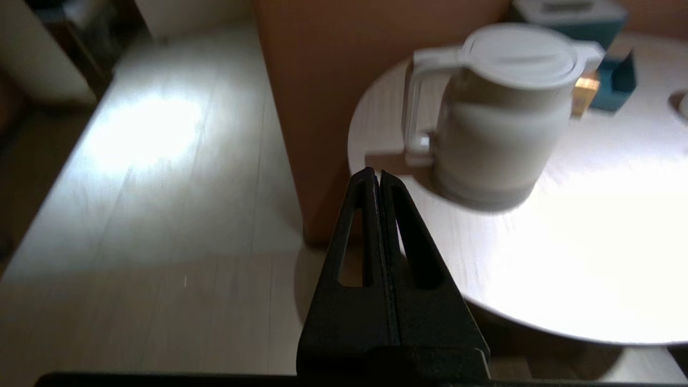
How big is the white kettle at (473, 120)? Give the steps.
Physical size ≈ 21.1 cm
Endpoints: (438, 188), (524, 24)
Size in pixels = √((524 - 438)² + (188 - 24)²) = 185 px
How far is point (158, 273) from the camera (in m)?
1.196
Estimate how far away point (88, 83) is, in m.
1.932
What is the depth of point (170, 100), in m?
1.775
